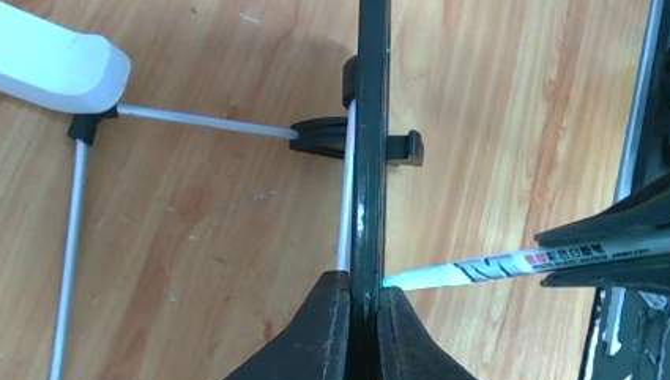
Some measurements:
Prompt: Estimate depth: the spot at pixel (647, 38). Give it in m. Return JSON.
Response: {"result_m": 0.497}

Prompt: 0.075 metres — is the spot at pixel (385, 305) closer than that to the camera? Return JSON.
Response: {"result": false}

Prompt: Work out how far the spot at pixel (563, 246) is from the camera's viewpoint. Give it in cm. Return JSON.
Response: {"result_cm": 26.0}

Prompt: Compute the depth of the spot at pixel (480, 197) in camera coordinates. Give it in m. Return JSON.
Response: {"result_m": 0.399}

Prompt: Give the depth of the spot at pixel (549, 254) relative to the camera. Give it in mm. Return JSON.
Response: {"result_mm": 261}

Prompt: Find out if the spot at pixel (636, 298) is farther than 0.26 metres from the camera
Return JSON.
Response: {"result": true}

